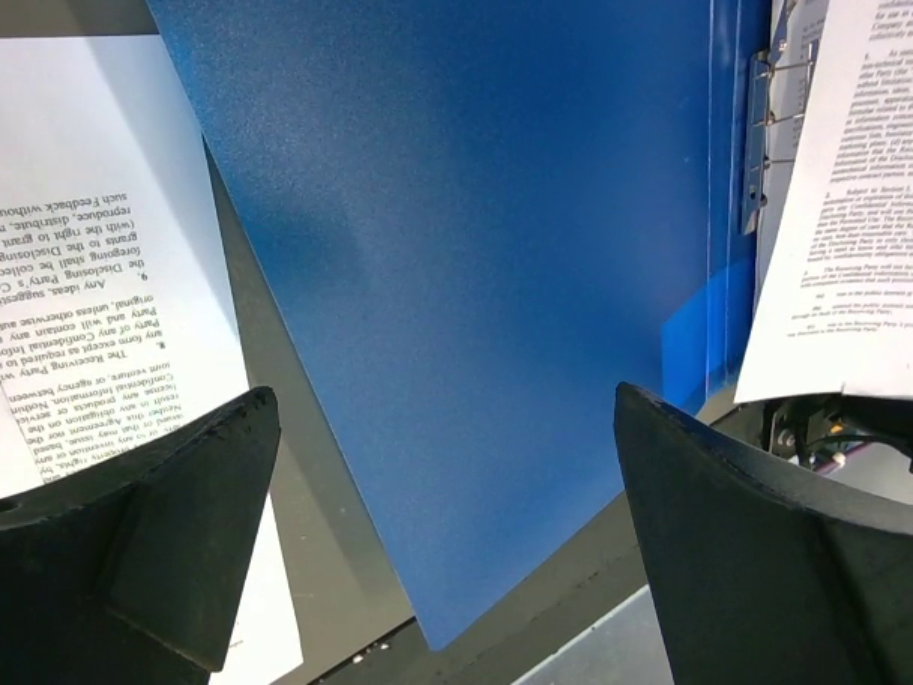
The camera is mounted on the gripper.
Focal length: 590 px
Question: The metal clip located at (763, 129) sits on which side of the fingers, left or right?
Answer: right

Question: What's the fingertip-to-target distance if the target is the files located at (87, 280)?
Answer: 12 cm

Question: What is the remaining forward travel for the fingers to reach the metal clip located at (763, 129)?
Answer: 19 cm

